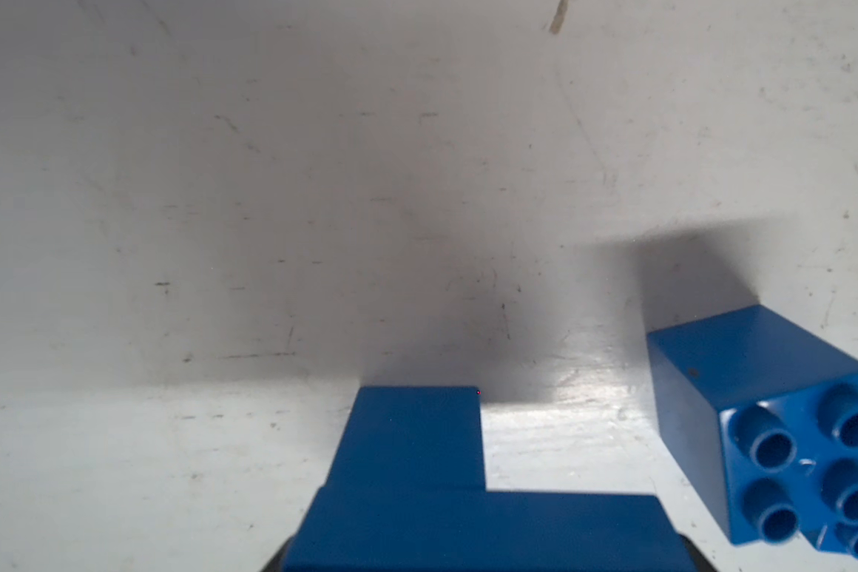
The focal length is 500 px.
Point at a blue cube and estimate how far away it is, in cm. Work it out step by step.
Pixel: (407, 442)
Endpoints: (341, 437), (481, 438)
Size in the image = √((481 - 341)² + (438 - 437)²) = 140 px
Physical size ≈ 3.0 cm
Depth = focal length × physical size / size in the image = 500 × 3.0 / 140 = 10.7 cm
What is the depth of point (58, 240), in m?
0.117
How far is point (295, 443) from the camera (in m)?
0.134
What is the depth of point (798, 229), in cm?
12.5
